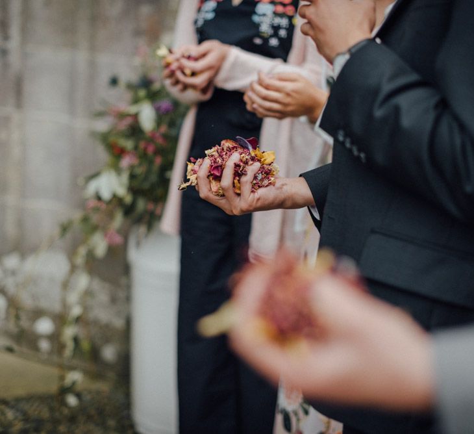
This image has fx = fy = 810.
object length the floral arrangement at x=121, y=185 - 3.1 feet
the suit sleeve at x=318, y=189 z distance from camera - 4.4 feet
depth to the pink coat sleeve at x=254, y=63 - 5.6 feet
